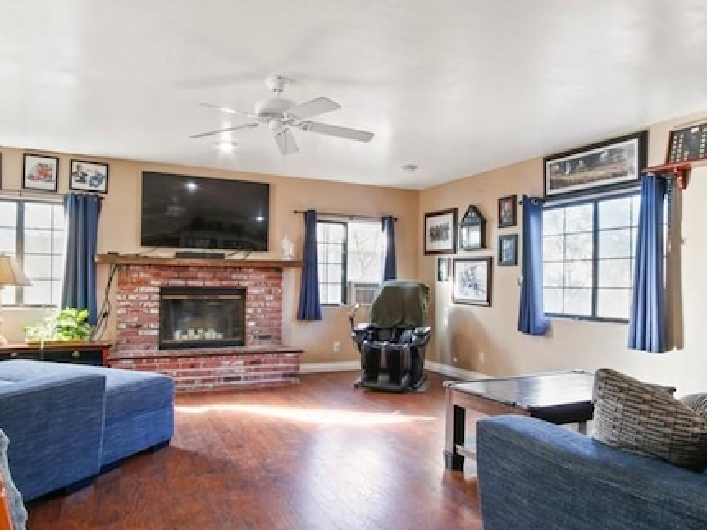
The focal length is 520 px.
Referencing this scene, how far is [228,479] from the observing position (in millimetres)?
3028

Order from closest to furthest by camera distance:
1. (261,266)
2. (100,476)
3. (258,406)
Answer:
(100,476)
(258,406)
(261,266)

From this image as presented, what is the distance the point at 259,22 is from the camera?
2.70m

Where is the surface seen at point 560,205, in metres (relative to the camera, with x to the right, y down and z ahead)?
(2.04, -0.58, 5.15)

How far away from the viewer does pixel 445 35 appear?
2.80 metres

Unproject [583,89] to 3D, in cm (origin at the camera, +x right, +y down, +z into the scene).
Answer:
(153, -116, 351)

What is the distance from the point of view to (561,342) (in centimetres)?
499

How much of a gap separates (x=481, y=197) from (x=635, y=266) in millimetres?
2234

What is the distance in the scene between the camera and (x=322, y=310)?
21.9ft

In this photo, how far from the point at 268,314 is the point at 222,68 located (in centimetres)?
361

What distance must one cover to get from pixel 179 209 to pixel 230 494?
3.93 meters

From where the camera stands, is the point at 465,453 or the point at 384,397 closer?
the point at 465,453

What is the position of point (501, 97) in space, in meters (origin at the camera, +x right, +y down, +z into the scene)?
(1.04, -1.17, 3.69)

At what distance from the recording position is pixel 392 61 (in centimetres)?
313

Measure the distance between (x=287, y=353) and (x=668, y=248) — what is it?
394 cm

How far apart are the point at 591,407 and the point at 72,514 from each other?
2.75 m

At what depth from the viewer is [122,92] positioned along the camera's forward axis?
12.3 ft

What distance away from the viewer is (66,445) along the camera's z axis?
2.73 m

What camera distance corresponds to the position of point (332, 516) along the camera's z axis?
2.58 m

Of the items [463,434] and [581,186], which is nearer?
[463,434]

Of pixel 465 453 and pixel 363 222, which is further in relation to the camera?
pixel 363 222

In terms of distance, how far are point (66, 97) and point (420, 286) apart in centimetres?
384

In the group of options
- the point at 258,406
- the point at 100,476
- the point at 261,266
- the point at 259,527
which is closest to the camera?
the point at 259,527
